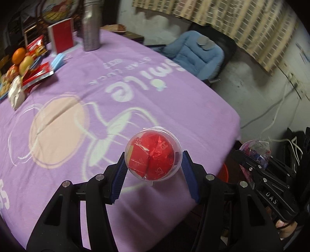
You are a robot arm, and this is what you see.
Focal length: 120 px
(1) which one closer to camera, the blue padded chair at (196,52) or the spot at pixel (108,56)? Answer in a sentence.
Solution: Between the spot at pixel (108,56) and the blue padded chair at (196,52), the nearer to the camera turns out to be the spot at pixel (108,56).
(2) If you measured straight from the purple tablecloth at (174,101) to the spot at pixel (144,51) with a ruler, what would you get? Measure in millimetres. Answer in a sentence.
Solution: The spot at pixel (144,51) lies at a distance from the purple tablecloth at (174,101) of about 230 millimetres.
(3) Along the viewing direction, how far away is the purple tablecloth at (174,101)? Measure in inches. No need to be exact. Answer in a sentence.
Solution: Measured from the camera, the purple tablecloth at (174,101) is 10 inches away.
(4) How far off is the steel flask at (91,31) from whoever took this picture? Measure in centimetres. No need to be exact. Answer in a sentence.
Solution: In camera coordinates, the steel flask at (91,31) has a depth of 27 centimetres.
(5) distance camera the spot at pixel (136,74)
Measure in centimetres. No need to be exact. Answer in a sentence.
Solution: The range from the camera to the spot at pixel (136,74) is 28 centimetres.
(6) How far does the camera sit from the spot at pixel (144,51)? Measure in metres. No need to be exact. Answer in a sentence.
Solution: From the lens, the spot at pixel (144,51) is about 0.35 metres away.
